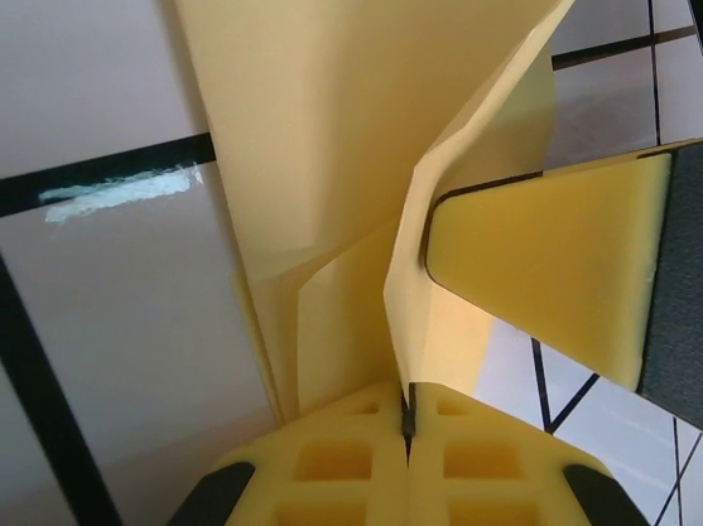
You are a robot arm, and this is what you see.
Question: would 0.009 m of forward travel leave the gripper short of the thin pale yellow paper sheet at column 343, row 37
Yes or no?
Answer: Yes.

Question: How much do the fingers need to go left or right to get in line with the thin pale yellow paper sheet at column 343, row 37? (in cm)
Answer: From here, 1.1 cm left.

